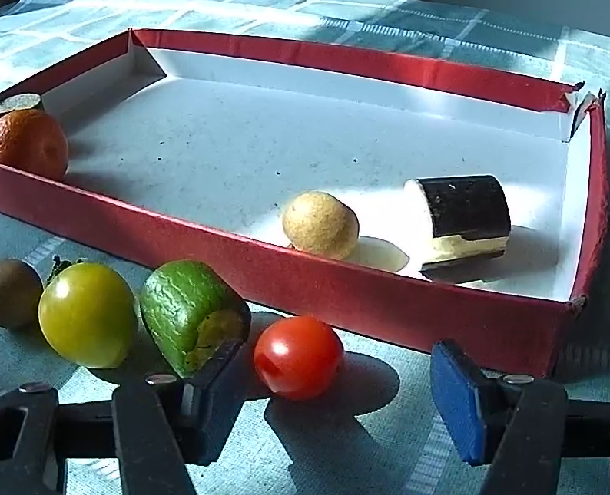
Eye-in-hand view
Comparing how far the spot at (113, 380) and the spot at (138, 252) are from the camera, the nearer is the spot at (113, 380).
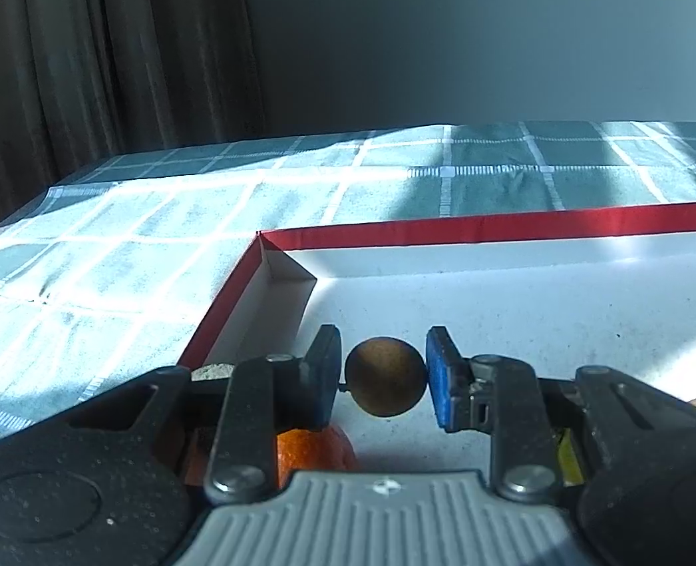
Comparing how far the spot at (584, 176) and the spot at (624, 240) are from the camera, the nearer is the spot at (624, 240).
